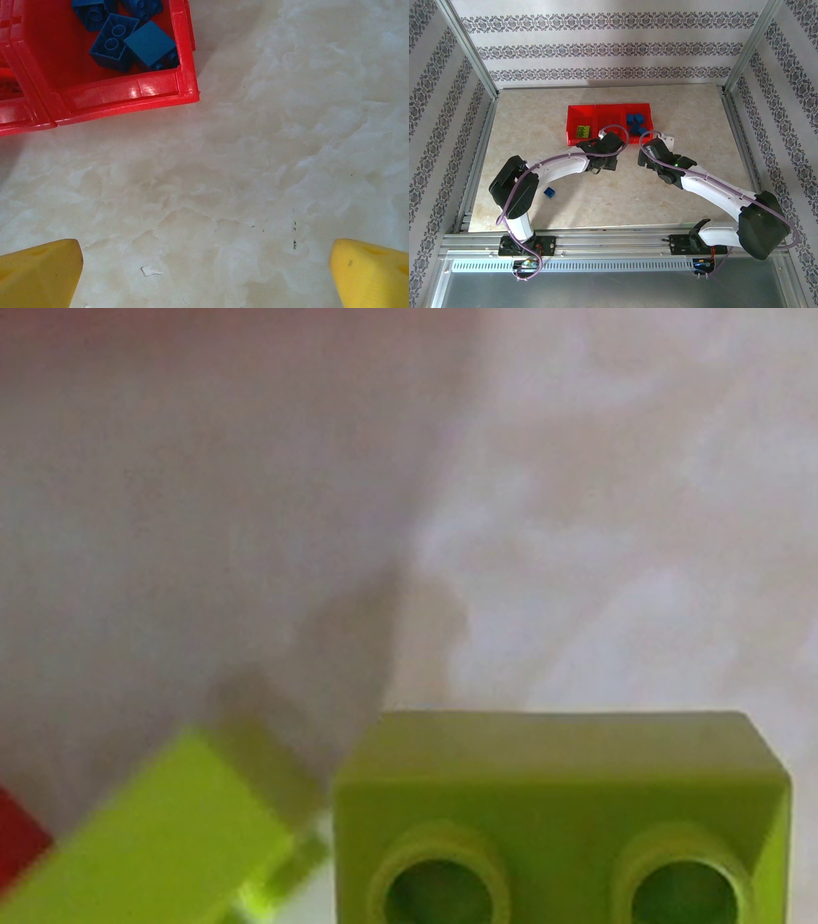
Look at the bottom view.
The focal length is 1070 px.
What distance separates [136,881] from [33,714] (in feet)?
0.146

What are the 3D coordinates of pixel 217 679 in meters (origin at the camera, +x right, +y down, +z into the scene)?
(-0.028, 0.009, 0.163)

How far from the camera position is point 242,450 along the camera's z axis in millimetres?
165

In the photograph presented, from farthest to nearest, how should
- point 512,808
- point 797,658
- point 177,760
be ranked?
point 797,658 → point 177,760 → point 512,808

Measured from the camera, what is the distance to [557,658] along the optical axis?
0.158 metres

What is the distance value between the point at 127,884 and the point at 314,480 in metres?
0.065

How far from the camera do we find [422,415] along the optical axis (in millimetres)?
163

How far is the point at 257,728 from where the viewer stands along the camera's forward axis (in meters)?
0.159

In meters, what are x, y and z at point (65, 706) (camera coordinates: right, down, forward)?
(-0.050, 0.013, 0.165)

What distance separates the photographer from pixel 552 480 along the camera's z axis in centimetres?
16.0

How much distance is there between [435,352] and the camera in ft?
0.535

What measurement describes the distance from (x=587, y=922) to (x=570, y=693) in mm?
90

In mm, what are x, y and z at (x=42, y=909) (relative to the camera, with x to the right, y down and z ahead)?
(-43, 35, 132)

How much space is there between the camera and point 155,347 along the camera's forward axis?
167 millimetres

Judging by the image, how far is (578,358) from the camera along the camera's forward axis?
0.529ft

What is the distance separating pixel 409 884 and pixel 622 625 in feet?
0.309

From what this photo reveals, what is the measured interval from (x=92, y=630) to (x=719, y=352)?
0.103 meters

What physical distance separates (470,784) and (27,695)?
0.371 ft

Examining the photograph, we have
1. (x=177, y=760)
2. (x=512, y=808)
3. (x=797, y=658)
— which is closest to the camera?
(x=512, y=808)

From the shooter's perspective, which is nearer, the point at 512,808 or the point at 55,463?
the point at 512,808

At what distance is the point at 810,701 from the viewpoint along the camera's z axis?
0.155 m

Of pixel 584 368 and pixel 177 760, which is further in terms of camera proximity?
pixel 584 368

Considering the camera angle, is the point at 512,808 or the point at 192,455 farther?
the point at 192,455
